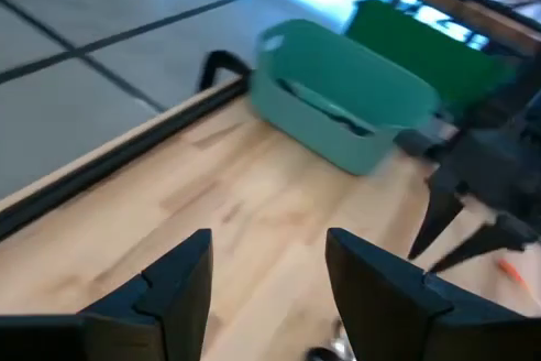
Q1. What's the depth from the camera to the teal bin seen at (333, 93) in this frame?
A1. It's about 66.7cm away.

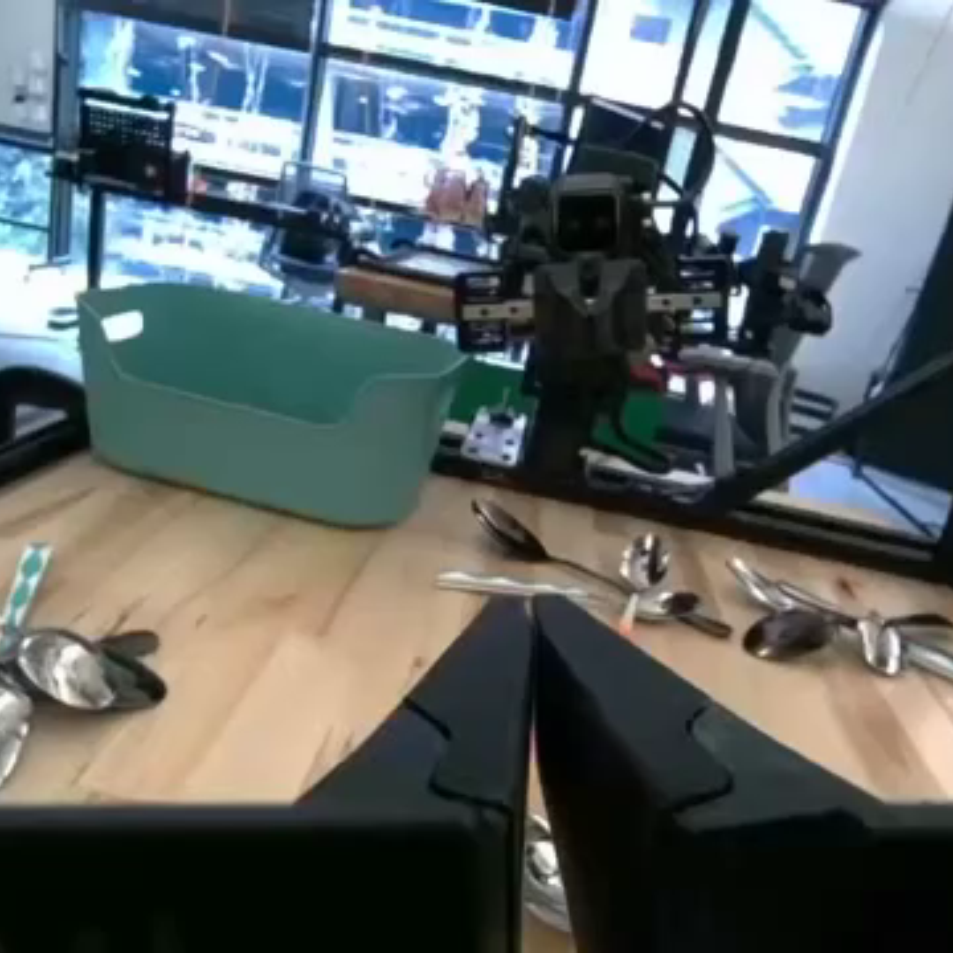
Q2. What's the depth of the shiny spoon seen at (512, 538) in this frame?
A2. It's about 63.4cm away.

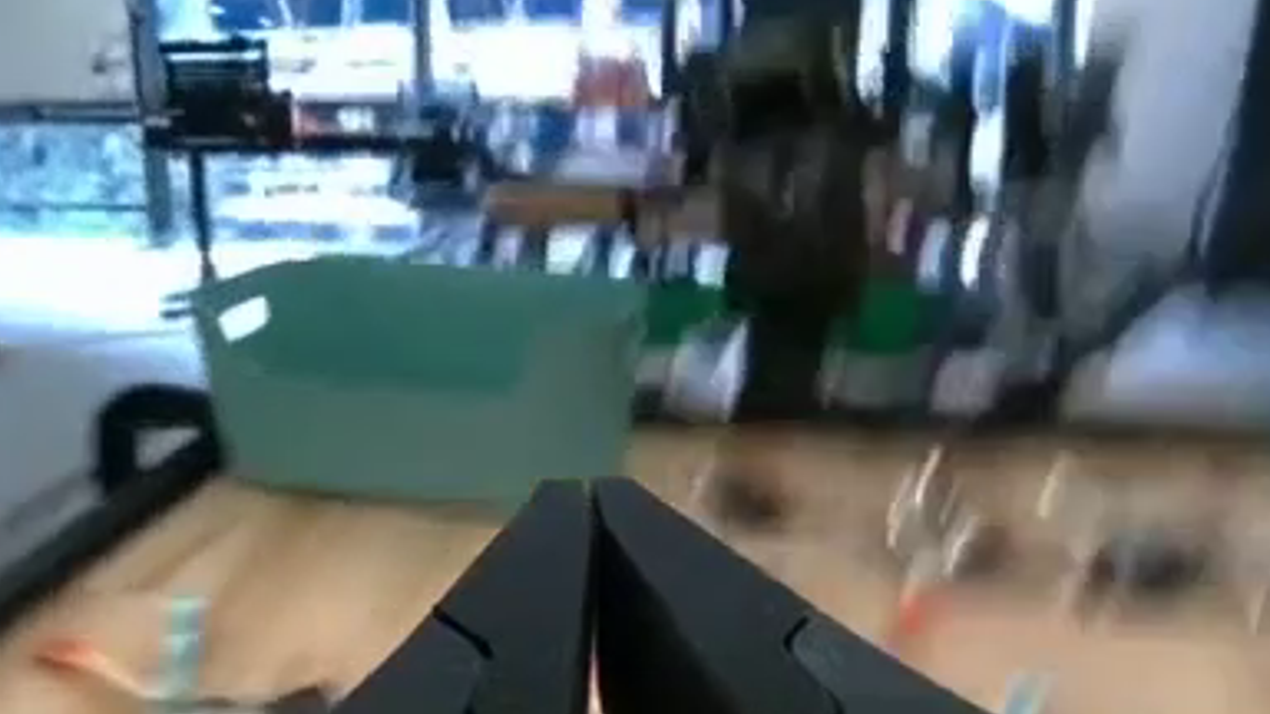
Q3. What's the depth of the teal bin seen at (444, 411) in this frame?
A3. It's about 61.7cm away.

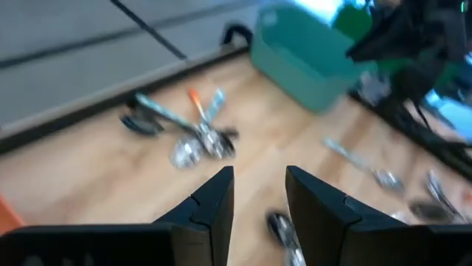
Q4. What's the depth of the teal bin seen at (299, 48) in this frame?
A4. It's about 67.0cm away.

